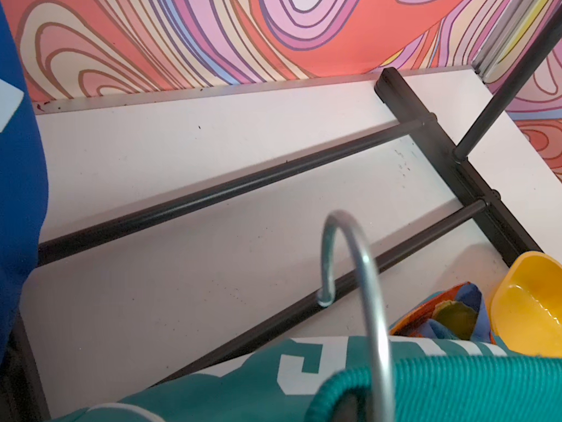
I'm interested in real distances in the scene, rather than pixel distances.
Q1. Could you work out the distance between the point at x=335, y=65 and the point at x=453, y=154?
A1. It comes to 255 millimeters.

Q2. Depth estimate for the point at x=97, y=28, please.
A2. Depth: 480 millimeters.

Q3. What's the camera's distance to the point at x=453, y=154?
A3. Looks like 525 millimeters.

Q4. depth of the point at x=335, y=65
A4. The camera is 638 millimeters from the point at x=335, y=65.

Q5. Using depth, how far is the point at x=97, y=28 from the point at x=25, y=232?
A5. That's roughly 324 millimeters.

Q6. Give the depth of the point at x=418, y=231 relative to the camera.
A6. Depth: 491 millimeters.

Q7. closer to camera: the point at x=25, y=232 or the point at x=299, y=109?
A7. Pretty sure it's the point at x=25, y=232.

